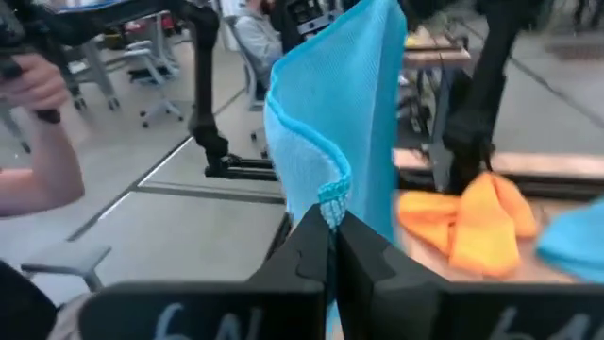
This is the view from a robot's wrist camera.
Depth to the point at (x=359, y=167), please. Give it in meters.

0.138 meters

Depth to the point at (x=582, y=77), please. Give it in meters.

3.234 meters

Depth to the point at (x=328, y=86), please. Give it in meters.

0.139 meters

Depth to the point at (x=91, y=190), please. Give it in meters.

2.280 meters

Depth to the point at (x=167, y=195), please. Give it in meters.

2.171 meters

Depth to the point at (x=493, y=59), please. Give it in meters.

0.545 meters

